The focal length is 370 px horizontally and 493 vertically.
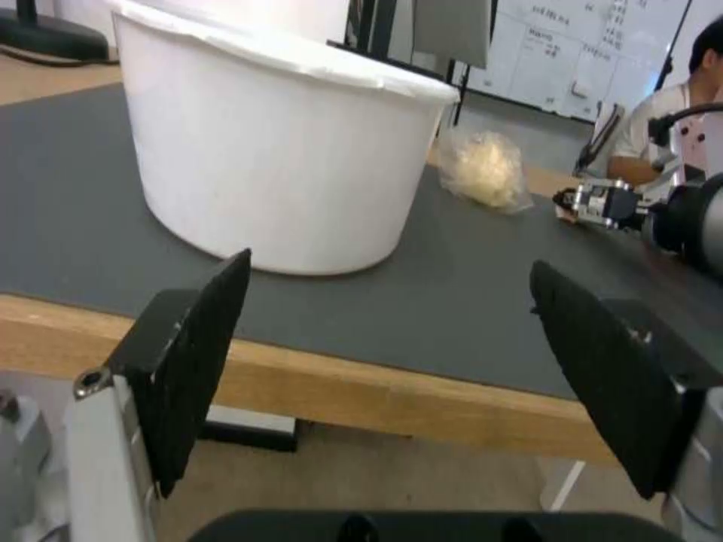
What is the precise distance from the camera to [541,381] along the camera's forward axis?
19.9 centimetres

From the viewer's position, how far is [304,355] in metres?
0.173

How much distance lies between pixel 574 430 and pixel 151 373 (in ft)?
0.650

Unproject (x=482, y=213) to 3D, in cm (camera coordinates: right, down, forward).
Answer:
(13.4, -4.9, 40.6)

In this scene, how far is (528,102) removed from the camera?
9.529ft

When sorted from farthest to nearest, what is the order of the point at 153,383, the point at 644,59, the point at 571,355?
the point at 644,59
the point at 571,355
the point at 153,383

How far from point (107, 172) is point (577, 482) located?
1474mm

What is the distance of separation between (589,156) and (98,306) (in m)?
2.552

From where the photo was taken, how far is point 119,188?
24.7 cm

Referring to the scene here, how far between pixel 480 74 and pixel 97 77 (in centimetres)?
281.2

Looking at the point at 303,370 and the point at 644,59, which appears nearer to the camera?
the point at 303,370

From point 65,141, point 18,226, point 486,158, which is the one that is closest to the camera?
point 18,226

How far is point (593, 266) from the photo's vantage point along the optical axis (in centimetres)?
35.7

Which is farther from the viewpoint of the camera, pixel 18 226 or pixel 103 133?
pixel 103 133

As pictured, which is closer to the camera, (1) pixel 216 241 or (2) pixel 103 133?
(1) pixel 216 241

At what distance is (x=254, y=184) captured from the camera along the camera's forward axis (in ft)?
0.596

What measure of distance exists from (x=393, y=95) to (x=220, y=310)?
114 millimetres

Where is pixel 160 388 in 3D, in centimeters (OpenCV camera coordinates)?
(-4.3, 1.8, 7.7)

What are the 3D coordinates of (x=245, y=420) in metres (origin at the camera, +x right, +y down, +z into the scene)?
(-0.347, 0.330, 1.083)

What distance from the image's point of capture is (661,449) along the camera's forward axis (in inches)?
3.07

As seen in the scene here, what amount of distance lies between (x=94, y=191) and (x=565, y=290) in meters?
0.273

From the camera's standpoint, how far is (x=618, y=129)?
2143mm

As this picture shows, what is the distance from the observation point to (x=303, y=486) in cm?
102.2
